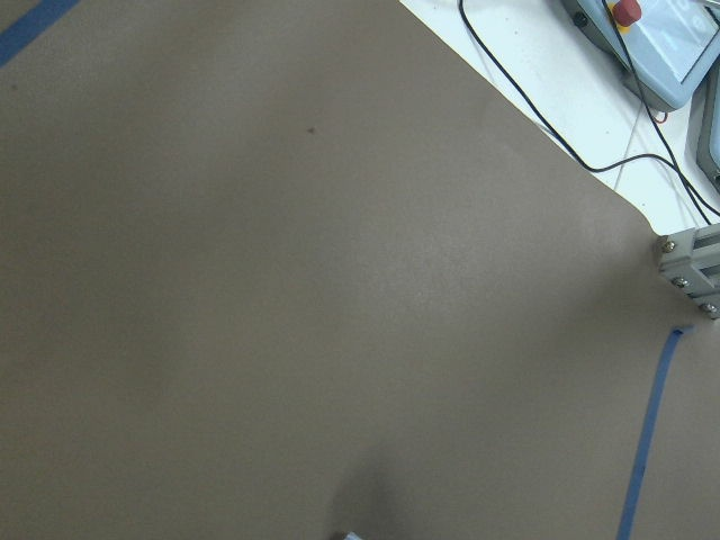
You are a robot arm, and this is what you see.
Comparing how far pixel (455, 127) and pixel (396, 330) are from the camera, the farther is pixel (455, 127).
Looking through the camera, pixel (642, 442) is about 33 cm away.
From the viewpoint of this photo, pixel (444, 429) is 27 cm away.
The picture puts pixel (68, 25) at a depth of 23 cm.
